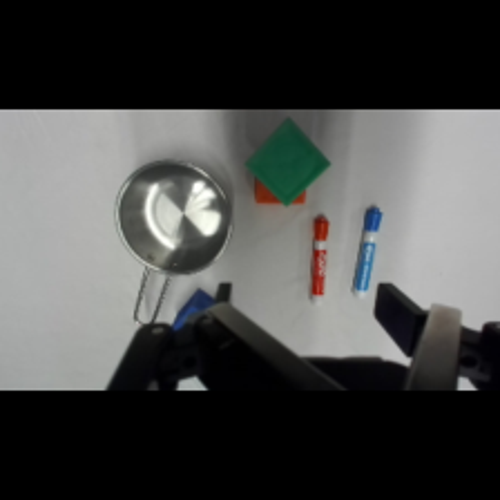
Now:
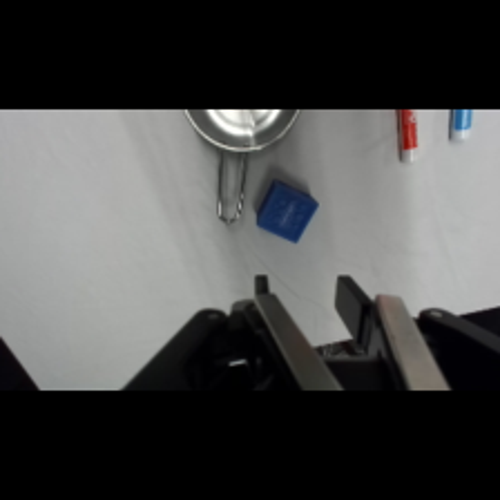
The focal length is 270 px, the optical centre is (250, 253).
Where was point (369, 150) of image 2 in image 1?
[285, 285]
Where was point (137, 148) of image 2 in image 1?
[73, 236]
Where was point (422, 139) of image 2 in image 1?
[329, 288]
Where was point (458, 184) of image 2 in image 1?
[356, 327]
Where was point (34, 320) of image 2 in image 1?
out of view
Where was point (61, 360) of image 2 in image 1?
out of view
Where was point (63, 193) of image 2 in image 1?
out of view
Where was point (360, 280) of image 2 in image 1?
hidden
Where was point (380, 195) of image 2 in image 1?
[289, 322]
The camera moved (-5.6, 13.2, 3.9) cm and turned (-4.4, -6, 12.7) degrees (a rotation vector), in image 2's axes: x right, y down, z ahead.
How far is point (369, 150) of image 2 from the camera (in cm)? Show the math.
In image 1: (285, 285)
Lens distortion: small
With the camera's turn undone = (285, 285) rotated by (4.4, 6, -12.7) degrees = (318, 253)
Shift in y = 253 - 150 = 103 px
Pixels from centre = 253 - 253 = 0 px
Depth = (focal length · move down - pixels from centre · move ahead) / shift = (270 · 13.2 - 0 · 3.9) / 103 = (3564 - 0) / 103 = 3564 / 103 = 34.6 cm
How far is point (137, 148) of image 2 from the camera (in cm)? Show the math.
In image 1: (73, 236)
Lens distortion: small
With the camera's turn undone = (73, 236) rotated by (4.4, 6, -12.7) degrees = (109, 251)
Shift in y = 251 - 148 = 103 px
Pixels from centre = 251 - 253 = -2 px
Depth = (focal length · move down - pixels from centre · move ahead) / shift = (270 · 13.2 - (-2) · 3.9) / 103 = (3564 - (-7.8)) / 103 = 3571.8 / 103 = 34.7 cm
